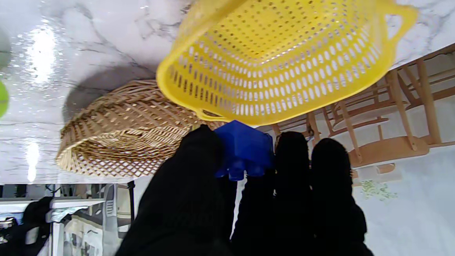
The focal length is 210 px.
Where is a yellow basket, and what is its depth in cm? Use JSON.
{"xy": [271, 58], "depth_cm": 24.3}
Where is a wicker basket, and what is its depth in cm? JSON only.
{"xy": [122, 150], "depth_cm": 44.9}
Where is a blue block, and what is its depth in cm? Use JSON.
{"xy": [248, 143], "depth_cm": 12.2}
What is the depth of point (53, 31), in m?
0.181
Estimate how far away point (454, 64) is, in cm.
50.8
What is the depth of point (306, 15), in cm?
19.6
